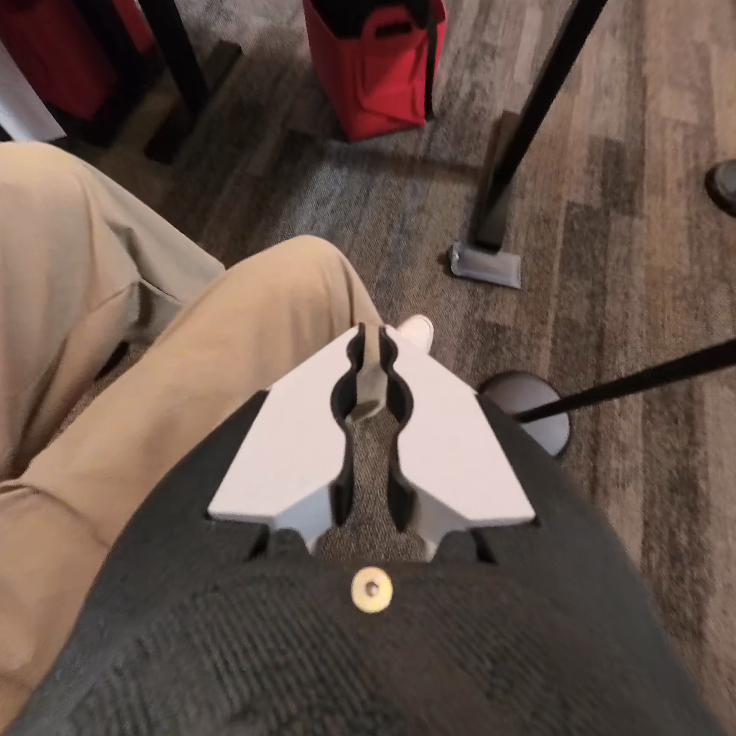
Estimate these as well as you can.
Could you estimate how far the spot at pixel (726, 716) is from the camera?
roughly 0.680 meters
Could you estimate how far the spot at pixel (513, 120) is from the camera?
roughly 1.100 meters
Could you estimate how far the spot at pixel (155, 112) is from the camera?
roughly 1.094 meters
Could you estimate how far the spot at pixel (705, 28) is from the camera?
roughly 1.330 meters
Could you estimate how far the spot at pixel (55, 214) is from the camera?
roughly 0.247 meters
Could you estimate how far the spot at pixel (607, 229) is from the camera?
roughly 1.023 meters
